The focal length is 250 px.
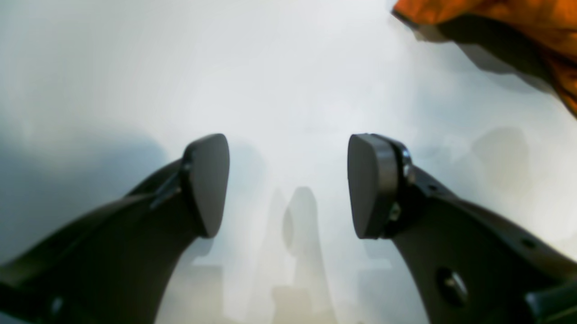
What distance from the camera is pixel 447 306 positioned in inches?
2.50

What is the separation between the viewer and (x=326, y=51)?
192 millimetres

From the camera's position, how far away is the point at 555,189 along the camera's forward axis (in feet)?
0.595

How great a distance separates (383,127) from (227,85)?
0.123 m

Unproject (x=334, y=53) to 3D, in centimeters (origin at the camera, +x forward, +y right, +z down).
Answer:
(19.2, 3.2, -8.7)

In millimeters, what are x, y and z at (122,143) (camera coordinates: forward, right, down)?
(179, -126, -16)

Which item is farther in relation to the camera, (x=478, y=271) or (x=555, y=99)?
(x=555, y=99)

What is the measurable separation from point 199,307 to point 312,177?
0.395ft

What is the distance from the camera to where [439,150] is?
184 millimetres

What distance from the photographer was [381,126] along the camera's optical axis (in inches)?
7.32

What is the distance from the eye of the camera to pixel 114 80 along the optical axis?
7.28 inches

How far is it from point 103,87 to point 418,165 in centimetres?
24.5

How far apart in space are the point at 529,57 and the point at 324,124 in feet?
0.587

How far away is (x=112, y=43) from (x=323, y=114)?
0.569ft

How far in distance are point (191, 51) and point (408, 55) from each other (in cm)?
17.0

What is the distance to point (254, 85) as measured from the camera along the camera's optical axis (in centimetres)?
18.7

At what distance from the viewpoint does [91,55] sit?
7.36 inches

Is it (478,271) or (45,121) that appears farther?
(45,121)

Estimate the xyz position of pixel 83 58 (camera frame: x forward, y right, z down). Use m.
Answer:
(0.186, -0.162, -0.082)

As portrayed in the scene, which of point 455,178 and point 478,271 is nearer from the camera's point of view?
point 478,271

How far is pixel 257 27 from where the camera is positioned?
7.58 inches
